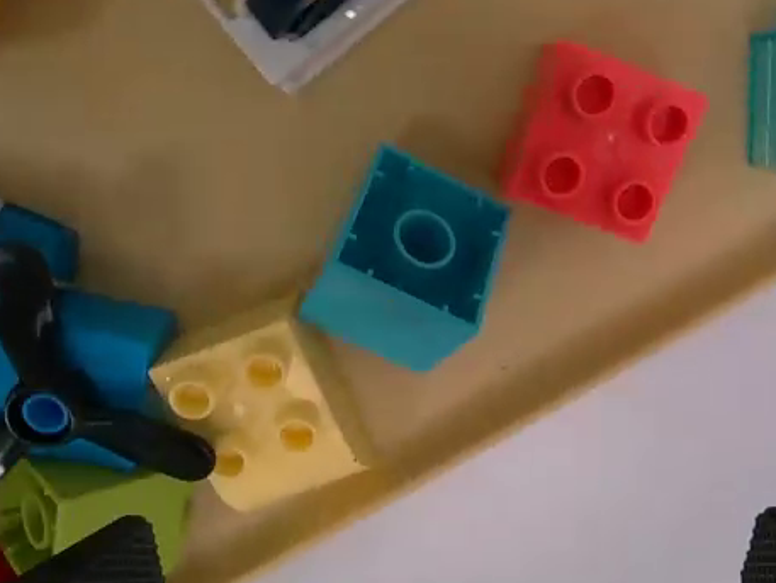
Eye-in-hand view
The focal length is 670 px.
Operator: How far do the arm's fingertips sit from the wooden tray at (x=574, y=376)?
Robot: 0.078 metres.
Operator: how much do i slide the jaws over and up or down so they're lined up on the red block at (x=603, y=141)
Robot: Right 0.030 metres / up 0.044 metres.
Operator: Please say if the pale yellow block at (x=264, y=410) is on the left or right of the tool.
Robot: Left.
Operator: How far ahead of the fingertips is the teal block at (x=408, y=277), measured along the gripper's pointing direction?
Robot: 0.053 metres.
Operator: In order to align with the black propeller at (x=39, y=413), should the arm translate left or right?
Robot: Left.
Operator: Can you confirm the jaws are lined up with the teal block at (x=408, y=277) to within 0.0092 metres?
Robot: No.
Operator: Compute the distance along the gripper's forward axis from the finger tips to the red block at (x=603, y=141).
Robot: 0.064 metres.
